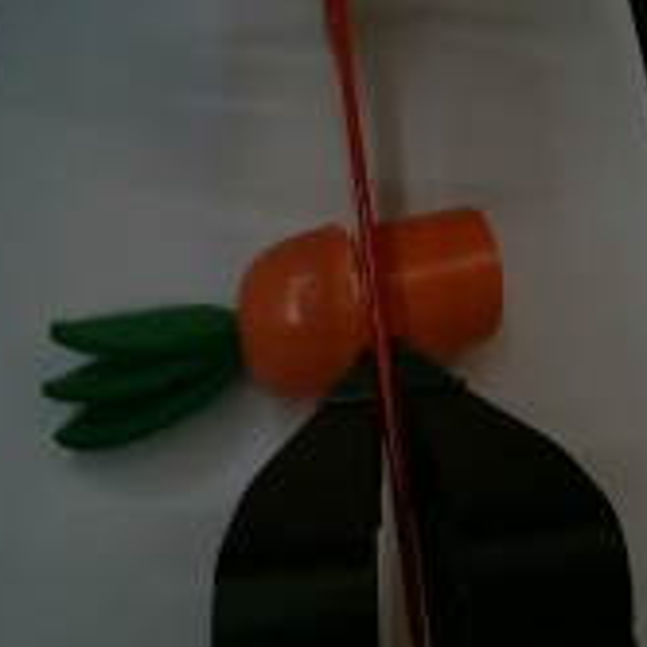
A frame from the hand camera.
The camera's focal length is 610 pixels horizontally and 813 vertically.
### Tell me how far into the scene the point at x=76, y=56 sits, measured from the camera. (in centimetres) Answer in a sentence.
The point at x=76, y=56 lies at roughly 24.0 centimetres from the camera.

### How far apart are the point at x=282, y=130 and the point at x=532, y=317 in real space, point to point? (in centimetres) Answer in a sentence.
The estimated distance from the point at x=532, y=317 to the point at x=282, y=130 is 10.8 centimetres.

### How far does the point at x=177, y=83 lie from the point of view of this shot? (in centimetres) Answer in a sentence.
Measured from the camera, the point at x=177, y=83 is 24.0 centimetres away.

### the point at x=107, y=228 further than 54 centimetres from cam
No

